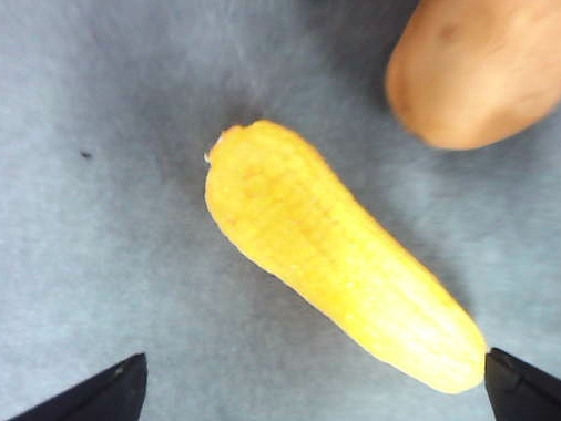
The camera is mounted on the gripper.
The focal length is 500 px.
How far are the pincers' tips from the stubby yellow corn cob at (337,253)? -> Roughly 4.9 cm.
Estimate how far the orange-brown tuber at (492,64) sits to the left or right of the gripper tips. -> 5.3 cm to the right.
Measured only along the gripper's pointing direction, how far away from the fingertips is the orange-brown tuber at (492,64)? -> Roughly 5.0 cm.
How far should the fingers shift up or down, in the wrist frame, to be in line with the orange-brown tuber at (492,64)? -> 7.5 cm up.
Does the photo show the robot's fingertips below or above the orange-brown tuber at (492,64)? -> Below.
